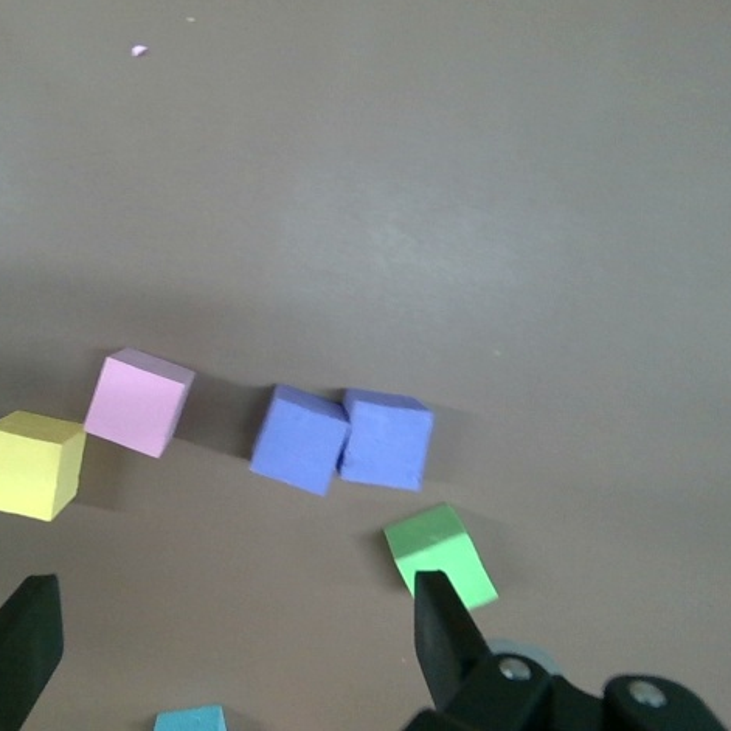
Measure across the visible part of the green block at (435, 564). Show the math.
True size ≈ 5.9 cm
Edge pixels: (403, 580), (473, 547)
Size in pixels = √((473 − 403)² + (580 − 547)²) = 77 px
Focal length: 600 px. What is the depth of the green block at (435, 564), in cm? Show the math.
Distance = focal length × true size / size in pixels = 600 × 5.9 / 77 = 46.0 cm
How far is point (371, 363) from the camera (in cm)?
49.2
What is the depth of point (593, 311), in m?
0.482
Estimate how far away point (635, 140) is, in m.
0.462
